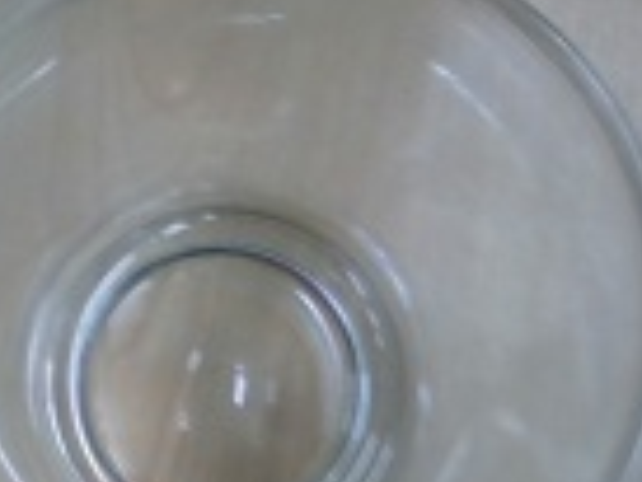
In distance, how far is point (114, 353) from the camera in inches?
6.76

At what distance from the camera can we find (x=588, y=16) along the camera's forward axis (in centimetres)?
20.2

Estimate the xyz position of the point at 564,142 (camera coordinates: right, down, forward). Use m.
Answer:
(0.043, -0.018, 0.194)

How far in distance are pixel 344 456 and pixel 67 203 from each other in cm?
6.5

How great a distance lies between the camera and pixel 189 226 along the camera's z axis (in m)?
0.179

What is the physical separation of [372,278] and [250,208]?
0.081ft

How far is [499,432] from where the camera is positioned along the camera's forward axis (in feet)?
0.586

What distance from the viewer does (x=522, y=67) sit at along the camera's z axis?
7.76 inches

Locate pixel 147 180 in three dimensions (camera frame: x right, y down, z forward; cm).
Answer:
(-3.1, -1.1, 18.0)

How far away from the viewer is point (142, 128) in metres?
0.183

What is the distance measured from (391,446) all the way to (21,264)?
0.232 ft

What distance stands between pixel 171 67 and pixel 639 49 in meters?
0.088

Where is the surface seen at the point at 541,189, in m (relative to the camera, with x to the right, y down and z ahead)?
(0.038, -0.009, 0.191)

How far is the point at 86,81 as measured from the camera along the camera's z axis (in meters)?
0.183

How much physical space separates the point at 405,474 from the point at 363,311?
0.028m

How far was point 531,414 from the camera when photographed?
180mm

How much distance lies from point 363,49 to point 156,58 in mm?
38

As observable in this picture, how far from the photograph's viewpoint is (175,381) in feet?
0.565
